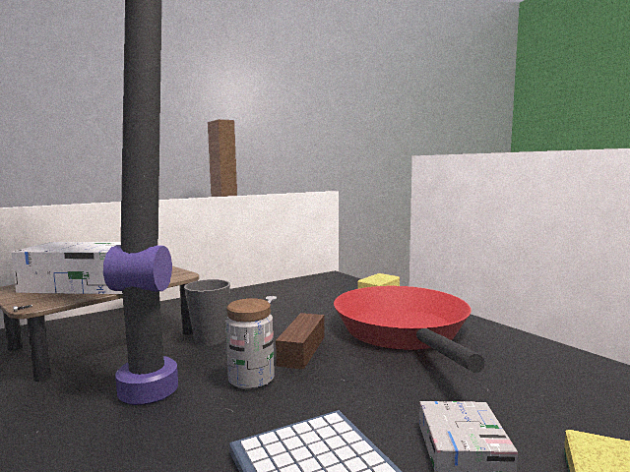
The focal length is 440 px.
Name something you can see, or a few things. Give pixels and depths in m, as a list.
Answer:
- block (299, 341): 0.633 m
- cup (208, 310): 0.705 m
- box (466, 438): 0.424 m

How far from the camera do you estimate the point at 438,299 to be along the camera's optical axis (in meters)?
0.85

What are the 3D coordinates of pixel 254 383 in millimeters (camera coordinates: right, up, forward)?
(-79, -193, 572)

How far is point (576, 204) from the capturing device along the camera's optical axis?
977mm

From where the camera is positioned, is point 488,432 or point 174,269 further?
point 174,269

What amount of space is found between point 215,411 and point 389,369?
252 mm

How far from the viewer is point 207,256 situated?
3.336 ft

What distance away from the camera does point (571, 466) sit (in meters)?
0.40

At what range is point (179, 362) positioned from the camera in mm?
662

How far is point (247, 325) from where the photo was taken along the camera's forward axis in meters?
0.56

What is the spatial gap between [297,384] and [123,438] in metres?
0.22

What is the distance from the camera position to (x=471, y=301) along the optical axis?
1239 mm

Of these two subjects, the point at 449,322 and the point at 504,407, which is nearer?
the point at 504,407

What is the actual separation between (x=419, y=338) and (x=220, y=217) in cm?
56.1

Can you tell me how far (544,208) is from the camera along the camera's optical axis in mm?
1038

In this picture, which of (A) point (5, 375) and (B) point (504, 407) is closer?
(B) point (504, 407)

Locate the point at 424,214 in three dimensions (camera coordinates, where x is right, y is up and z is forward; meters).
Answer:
(0.340, 0.065, 1.351)

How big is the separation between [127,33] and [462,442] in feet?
1.96
